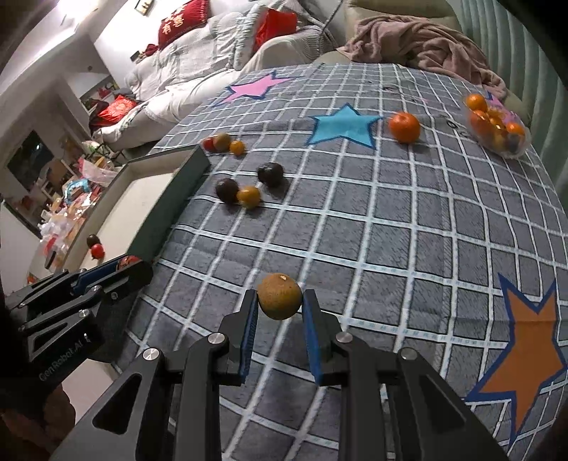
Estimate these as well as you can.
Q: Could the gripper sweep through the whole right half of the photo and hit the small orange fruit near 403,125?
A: yes
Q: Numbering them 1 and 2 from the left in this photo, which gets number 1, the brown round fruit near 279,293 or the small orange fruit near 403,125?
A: the brown round fruit
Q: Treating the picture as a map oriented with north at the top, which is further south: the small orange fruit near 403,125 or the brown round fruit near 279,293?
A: the brown round fruit
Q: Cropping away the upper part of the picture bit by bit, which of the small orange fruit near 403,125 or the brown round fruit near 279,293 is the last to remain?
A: the brown round fruit
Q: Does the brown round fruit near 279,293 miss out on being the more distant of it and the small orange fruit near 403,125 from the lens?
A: yes
